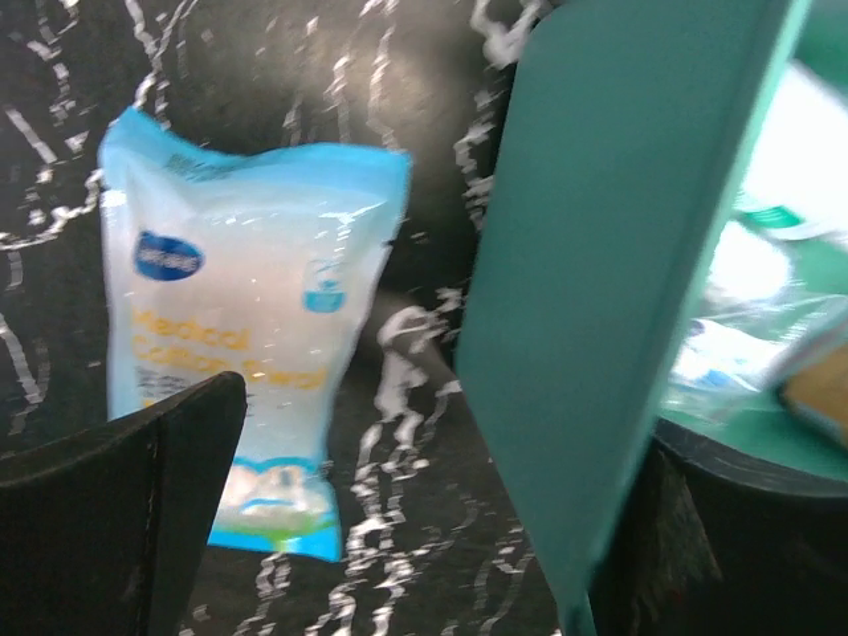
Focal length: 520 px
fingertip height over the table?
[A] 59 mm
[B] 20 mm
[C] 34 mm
A
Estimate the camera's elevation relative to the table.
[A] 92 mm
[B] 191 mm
B
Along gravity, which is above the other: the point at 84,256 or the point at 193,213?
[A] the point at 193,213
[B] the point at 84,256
A
